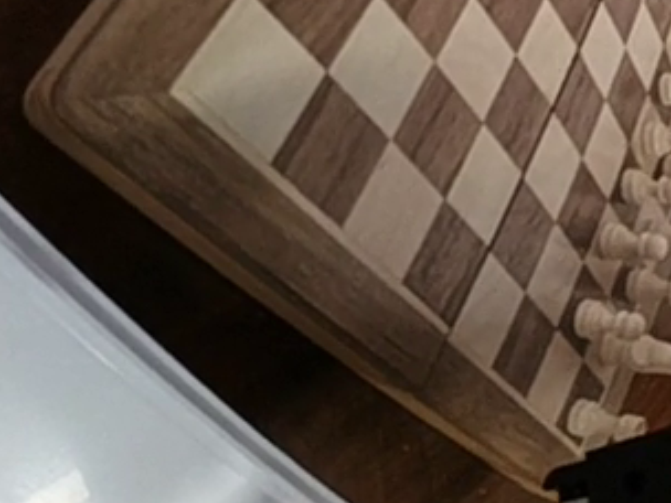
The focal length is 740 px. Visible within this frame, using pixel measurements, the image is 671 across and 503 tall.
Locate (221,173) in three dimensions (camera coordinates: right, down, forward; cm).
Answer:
(-2.7, -1.9, 17.6)

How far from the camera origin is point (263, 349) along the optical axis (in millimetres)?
221

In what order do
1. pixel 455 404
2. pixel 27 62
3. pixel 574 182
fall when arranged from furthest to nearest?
pixel 574 182
pixel 455 404
pixel 27 62

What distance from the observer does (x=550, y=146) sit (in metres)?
0.265

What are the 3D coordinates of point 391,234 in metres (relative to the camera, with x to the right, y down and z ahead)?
(0.016, -0.005, 0.215)

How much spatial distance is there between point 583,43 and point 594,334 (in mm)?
117

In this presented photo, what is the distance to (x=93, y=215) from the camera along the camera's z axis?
0.181m

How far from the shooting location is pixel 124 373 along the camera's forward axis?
0.186 metres

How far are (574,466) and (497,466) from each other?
12.5 centimetres

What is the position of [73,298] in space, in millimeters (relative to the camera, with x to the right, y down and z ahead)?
(-51, 9, 140)

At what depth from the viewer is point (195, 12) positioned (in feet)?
0.544

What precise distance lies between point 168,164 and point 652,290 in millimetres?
233

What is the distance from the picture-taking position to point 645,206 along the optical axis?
0.323m

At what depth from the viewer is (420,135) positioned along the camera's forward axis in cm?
21.9

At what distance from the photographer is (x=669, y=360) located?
0.285 m

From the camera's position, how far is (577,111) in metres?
0.274

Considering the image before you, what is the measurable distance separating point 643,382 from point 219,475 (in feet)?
0.937

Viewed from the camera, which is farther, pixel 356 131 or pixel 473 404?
pixel 473 404

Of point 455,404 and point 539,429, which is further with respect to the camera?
point 539,429

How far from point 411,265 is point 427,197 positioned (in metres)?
0.021

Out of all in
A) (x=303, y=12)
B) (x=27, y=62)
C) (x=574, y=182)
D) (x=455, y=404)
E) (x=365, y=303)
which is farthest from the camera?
(x=574, y=182)

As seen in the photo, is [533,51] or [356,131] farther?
[533,51]

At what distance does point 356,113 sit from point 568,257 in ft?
0.405
